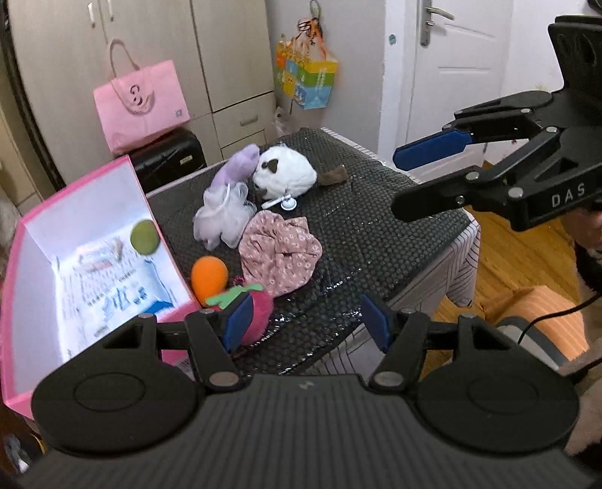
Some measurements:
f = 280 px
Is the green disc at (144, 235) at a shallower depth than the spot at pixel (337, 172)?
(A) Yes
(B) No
(A)
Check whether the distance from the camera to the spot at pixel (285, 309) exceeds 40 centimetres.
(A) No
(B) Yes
(A)
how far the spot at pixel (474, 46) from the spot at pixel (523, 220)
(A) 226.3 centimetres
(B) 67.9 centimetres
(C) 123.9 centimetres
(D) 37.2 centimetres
(C)
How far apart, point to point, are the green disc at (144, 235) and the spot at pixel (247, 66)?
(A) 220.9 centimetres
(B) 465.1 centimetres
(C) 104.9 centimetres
(C)
